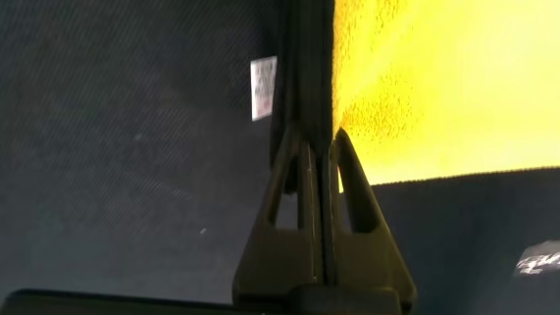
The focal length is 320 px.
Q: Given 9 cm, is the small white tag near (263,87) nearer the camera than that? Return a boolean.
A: false
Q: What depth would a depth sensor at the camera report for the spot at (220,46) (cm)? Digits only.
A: 13.7
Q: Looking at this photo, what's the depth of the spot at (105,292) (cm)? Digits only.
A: 21.4
